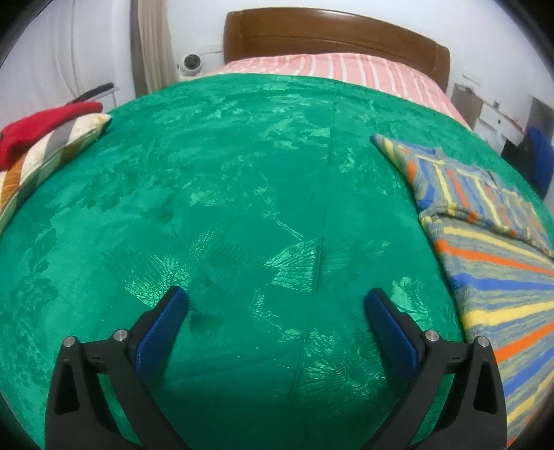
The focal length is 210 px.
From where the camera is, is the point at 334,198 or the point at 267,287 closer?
the point at 267,287

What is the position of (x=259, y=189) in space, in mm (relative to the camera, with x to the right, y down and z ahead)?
(-11, -29, 154)

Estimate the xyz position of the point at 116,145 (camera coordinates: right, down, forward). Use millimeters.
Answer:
(-231, -123, 232)

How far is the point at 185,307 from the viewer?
0.09 m

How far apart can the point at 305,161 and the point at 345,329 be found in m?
0.15

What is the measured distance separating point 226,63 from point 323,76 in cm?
90.4

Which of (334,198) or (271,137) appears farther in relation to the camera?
(271,137)

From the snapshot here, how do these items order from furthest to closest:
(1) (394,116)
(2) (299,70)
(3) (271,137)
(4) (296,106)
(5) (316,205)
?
(2) (299,70)
(1) (394,116)
(4) (296,106)
(3) (271,137)
(5) (316,205)

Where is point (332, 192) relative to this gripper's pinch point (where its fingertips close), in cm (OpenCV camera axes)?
(4.4, -6.2, 2.4)

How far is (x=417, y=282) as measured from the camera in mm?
101

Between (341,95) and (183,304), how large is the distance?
0.58 metres

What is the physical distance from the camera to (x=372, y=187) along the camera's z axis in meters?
0.16

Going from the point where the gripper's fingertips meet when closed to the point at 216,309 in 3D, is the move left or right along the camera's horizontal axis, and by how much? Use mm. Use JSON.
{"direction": "left", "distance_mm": 26}

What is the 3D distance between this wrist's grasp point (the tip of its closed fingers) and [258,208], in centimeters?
5.0

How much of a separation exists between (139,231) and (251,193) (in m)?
0.08

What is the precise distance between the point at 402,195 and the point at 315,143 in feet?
0.35

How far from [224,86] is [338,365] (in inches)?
25.61

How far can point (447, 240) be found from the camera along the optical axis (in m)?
0.12

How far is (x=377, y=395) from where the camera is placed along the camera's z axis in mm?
62

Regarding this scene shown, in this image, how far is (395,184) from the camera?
6.72 inches

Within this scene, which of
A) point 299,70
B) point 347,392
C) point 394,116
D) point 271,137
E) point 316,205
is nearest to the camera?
point 347,392

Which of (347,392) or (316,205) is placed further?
(316,205)

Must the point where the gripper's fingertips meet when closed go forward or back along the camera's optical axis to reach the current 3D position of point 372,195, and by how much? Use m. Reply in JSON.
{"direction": "forward", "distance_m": 0.025}

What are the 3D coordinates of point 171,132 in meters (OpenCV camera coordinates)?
(-0.138, -0.130, 0.242)

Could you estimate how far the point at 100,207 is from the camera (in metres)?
0.14

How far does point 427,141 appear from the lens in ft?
0.95

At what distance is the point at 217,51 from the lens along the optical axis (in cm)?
132.2
